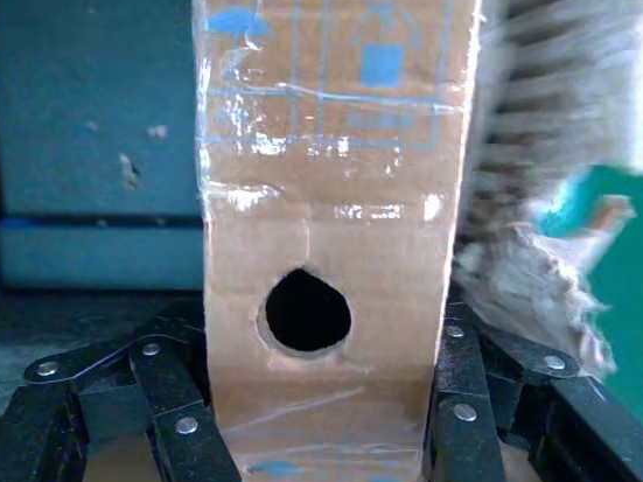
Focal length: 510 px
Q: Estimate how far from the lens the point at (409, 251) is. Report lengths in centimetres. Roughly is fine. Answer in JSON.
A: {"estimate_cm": 10}
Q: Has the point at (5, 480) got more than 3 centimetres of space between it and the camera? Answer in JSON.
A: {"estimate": true}
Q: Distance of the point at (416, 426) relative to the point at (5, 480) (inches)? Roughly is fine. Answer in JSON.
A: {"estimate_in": 3}
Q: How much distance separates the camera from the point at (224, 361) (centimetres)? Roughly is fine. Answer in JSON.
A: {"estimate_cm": 10}
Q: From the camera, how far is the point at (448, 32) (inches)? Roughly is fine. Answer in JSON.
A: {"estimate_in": 3}
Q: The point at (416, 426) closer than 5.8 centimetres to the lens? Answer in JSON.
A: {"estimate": false}
